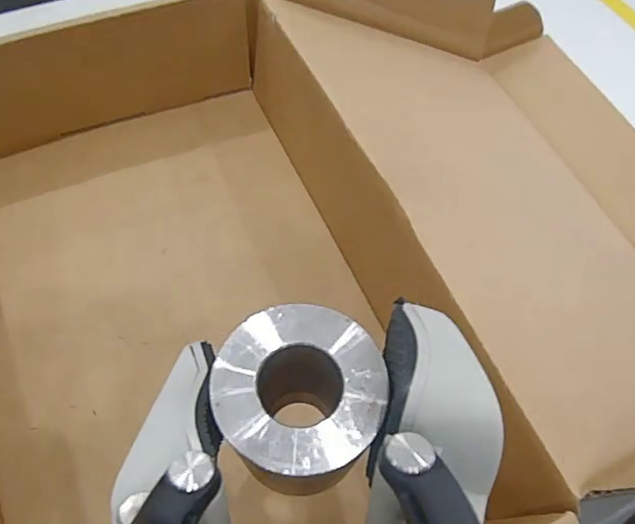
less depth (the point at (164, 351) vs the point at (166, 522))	The point at (166, 522).
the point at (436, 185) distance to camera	24.5cm.
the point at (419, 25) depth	37.1cm.
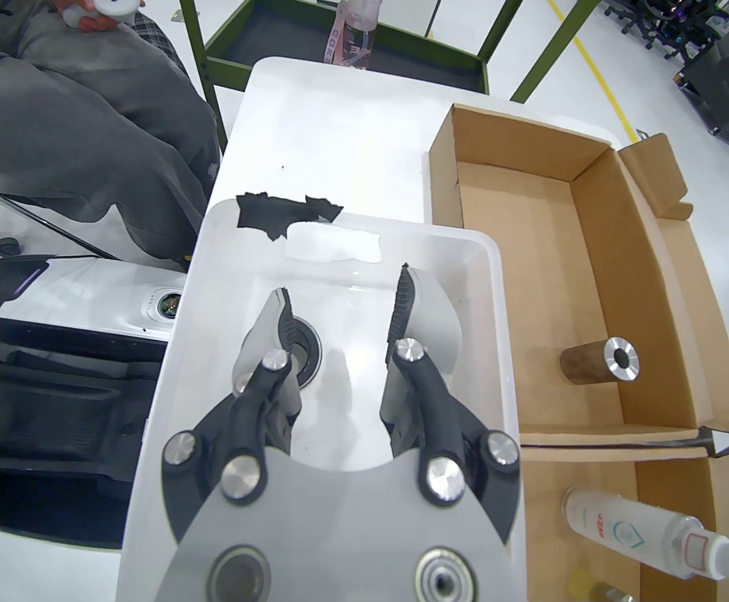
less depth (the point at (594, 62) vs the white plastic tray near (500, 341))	The white plastic tray near (500, 341).
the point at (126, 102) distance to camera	40.1cm.
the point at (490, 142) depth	31.3cm.
